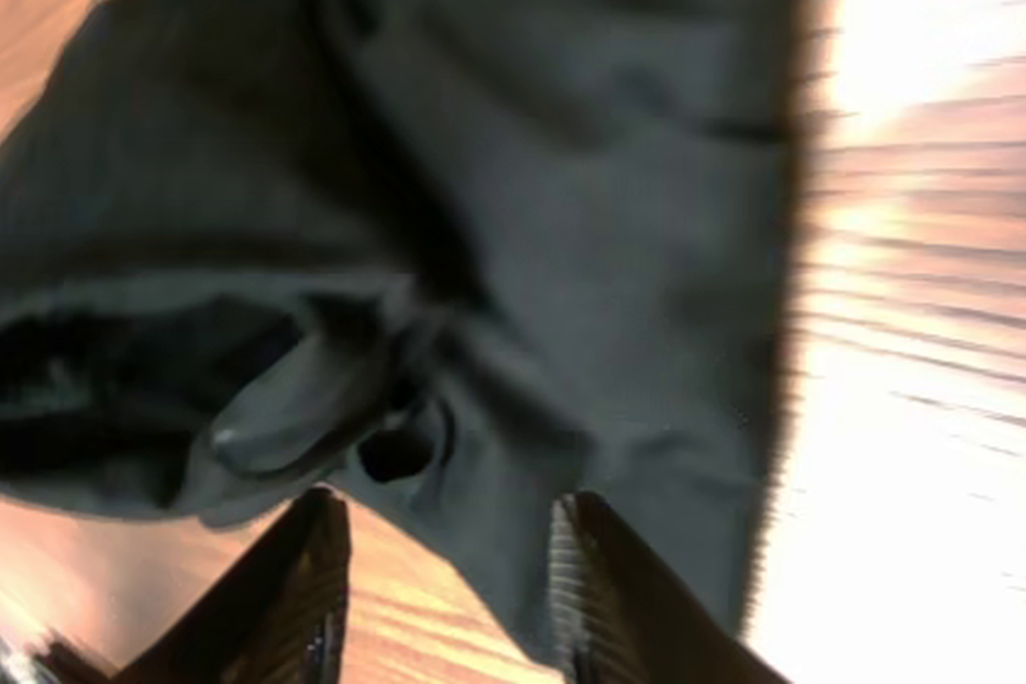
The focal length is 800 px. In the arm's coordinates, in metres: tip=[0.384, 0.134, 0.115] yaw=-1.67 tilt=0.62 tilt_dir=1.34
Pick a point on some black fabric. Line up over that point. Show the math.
Black fabric: at (365, 255)
Spot straight below the gripper: (728, 263)
Offset right in the picture ≈ -0.061 m
Offset up in the picture ≈ 0.005 m
Picture right, in the arm's axes = (cos(yaw), sin(yaw)) = (cos(-1.67), sin(-1.67)) = (-0.099, -0.995)
Picture up, in the arm's axes = (-sin(yaw), cos(yaw)) = (0.995, -0.099)
Move = offset right × picture right + offset up × picture up = -0.061 × (-0.099, -0.995) + 0.005 × (0.995, -0.099) = (0.011, 0.060) m
Target = tip + move = (0.384, 0.134) + (0.011, 0.060) = (0.395, 0.194) m
Length of the move = √(0.011² + 0.060²) = 0.061 m
Lined up before moving (within 0.02 m)? 0.061 ≥ 0.02, so no
